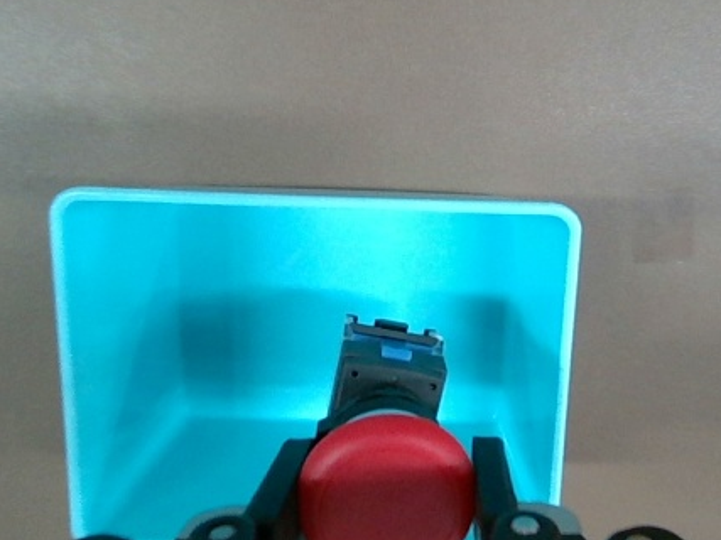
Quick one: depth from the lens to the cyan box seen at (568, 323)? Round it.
Roughly 18 centimetres
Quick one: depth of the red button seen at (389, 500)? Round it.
Roughly 14 centimetres
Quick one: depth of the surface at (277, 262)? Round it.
Roughly 25 centimetres
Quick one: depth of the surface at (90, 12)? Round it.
Roughly 24 centimetres
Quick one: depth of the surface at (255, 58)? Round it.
Roughly 24 centimetres
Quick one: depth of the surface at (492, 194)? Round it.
Roughly 24 centimetres
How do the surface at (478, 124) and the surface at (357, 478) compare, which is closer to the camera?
The surface at (357, 478)
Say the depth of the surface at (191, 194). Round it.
Roughly 18 centimetres
